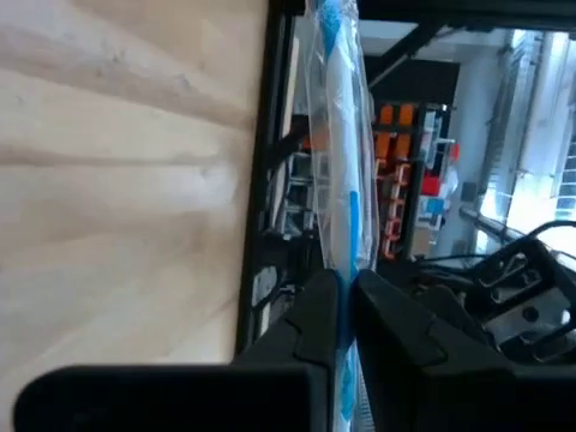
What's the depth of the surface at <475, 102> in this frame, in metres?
4.552 m
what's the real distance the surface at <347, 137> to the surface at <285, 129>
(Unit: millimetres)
504 mm
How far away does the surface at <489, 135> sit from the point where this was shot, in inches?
180.3 in
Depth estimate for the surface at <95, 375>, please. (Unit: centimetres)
3.6 cm
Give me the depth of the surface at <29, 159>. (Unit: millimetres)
214 mm
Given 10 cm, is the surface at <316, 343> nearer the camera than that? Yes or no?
yes
